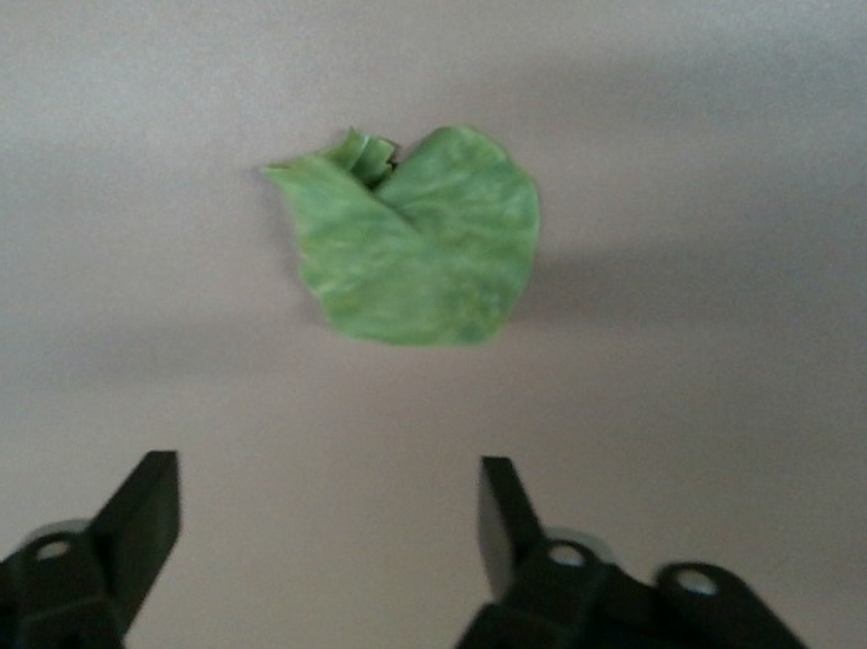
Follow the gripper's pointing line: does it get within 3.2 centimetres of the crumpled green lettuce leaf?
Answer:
no
